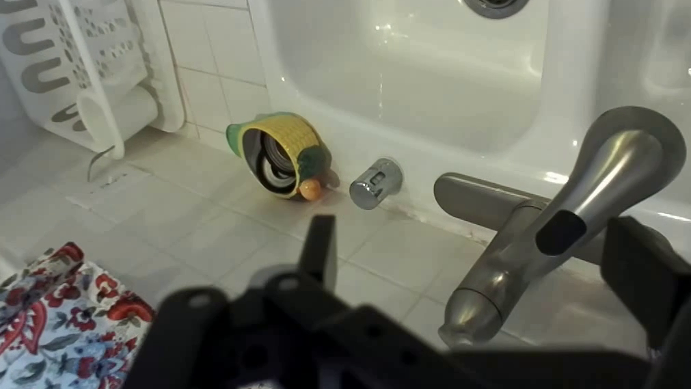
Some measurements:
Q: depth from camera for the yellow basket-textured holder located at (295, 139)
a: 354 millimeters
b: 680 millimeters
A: b
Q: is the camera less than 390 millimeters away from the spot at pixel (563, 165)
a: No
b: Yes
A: a
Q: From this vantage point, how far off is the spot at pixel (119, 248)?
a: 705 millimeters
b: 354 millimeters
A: a
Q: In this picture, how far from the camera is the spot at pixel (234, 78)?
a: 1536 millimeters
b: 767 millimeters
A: b
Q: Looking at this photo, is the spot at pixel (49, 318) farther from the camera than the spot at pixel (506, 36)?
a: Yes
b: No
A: b
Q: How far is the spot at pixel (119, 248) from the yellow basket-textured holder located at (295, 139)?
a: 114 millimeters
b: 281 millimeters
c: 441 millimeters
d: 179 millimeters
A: b
